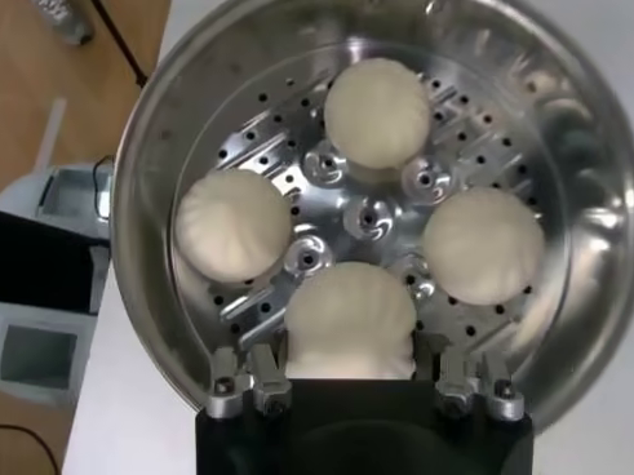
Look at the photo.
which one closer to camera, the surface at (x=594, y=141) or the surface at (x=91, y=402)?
The surface at (x=594, y=141).
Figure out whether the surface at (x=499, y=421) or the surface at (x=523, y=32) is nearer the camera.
The surface at (x=499, y=421).
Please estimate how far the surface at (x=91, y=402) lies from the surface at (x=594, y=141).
49 cm.
